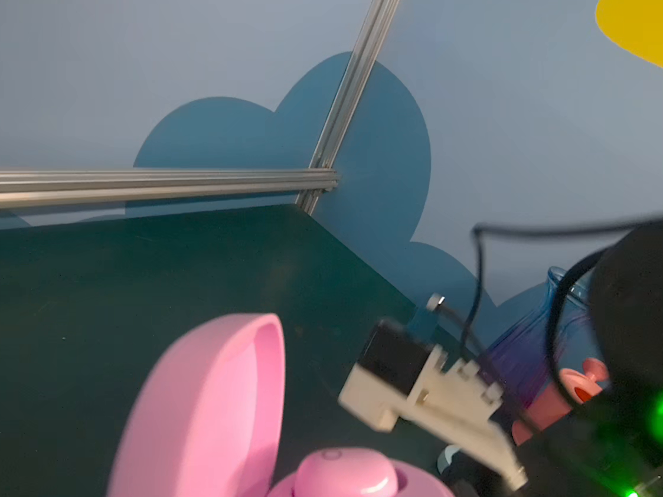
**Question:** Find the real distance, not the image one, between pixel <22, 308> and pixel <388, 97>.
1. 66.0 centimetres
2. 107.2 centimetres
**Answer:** 1

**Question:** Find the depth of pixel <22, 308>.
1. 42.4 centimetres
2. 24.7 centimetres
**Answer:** 1

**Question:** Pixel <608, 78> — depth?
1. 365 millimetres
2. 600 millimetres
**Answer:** 2

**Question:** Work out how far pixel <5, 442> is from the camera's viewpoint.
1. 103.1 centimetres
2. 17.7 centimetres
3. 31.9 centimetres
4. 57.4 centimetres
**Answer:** 3

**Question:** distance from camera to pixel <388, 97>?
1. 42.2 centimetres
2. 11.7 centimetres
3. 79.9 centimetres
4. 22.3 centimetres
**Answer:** 3

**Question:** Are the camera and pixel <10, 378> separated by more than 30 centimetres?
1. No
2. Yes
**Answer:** 2

